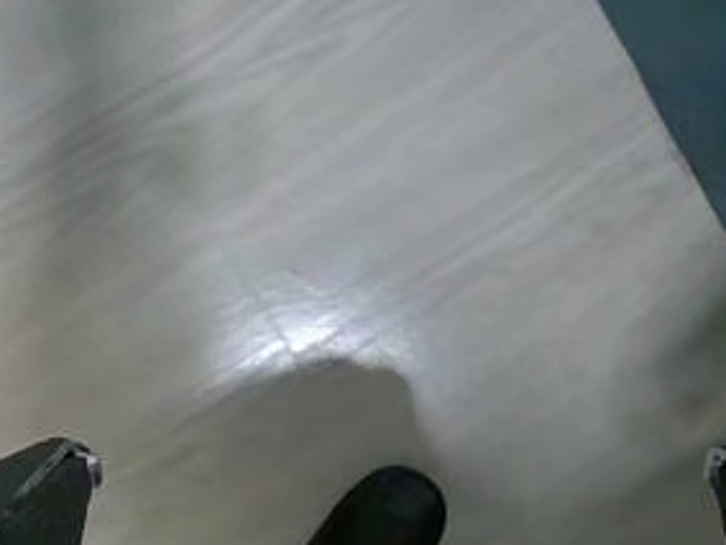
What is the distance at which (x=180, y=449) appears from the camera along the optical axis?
24.56 inches

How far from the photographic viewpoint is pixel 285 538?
0.622m

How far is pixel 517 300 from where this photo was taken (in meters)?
0.639

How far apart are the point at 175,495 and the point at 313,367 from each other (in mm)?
114

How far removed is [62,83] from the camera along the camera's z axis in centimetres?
63.2

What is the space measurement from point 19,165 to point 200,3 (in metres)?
0.146

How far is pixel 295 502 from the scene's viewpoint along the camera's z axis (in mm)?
623

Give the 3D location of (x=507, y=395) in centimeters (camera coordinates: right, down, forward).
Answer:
(8.8, 7.6, 63.5)

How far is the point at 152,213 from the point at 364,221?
129 mm

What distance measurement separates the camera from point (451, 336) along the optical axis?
635 millimetres

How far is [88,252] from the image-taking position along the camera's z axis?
628 millimetres

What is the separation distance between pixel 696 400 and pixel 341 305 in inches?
8.96

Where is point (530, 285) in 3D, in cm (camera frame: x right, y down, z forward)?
(10.2, 0.9, 64.0)

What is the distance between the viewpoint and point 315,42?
25.28 inches

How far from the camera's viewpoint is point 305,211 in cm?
63.7

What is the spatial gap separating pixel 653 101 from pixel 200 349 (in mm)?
323

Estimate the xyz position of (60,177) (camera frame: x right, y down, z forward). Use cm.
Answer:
(-18.3, -5.6, 62.8)

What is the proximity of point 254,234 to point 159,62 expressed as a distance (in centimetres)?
11.7
